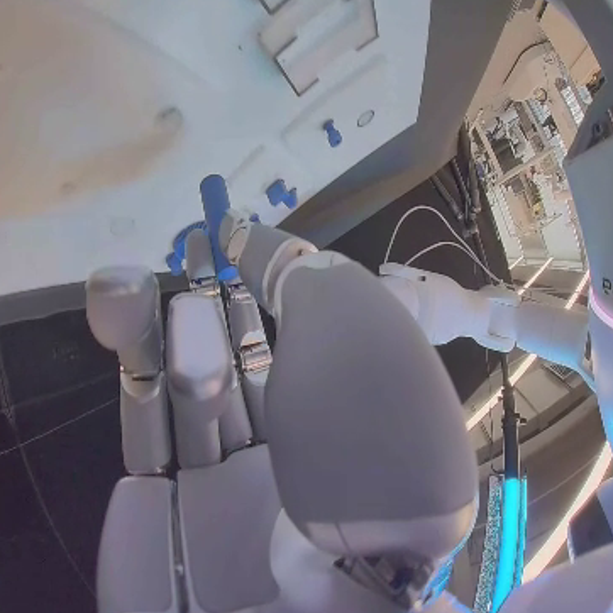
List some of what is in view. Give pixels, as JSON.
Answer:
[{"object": "blue pin", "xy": [212, 215]}]

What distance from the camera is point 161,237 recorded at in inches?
8.89

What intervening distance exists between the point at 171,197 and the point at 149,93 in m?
0.100

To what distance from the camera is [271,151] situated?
20.1 centimetres

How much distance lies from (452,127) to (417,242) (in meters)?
0.357

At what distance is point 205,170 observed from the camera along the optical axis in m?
0.176

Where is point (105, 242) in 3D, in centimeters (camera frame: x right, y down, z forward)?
(-19.4, -5.0, 16.8)

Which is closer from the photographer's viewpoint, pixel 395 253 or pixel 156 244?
pixel 156 244

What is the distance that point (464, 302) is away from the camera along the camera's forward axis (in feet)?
1.224

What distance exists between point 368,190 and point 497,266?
1.189 m

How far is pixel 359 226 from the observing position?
734 mm

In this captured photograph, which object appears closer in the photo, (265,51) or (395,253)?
(265,51)

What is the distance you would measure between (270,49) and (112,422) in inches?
32.30

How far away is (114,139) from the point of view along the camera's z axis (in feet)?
0.307

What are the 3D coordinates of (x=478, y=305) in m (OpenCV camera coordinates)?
(0.346, -0.001, 0.389)

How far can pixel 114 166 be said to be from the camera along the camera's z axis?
0.110 meters

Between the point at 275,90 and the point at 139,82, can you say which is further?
the point at 275,90

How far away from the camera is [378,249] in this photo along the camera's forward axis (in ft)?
2.386
